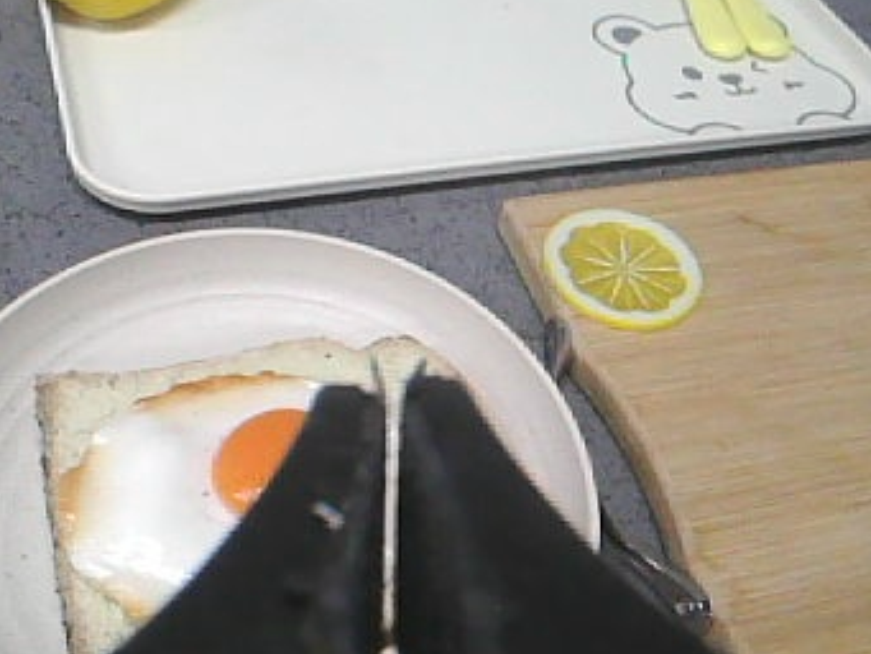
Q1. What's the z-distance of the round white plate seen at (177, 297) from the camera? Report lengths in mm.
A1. 427mm

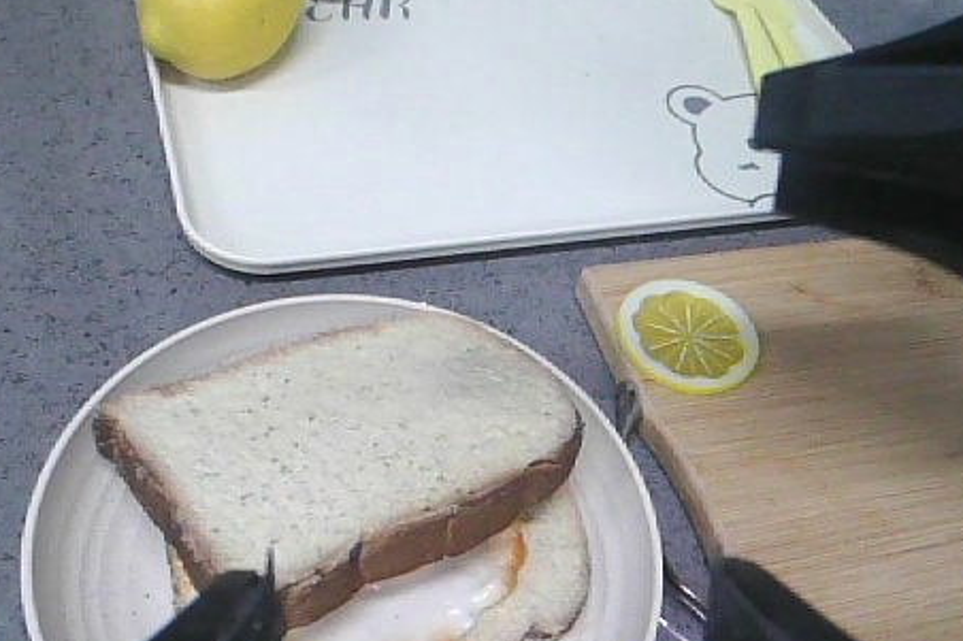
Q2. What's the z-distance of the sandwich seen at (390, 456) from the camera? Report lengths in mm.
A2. 324mm

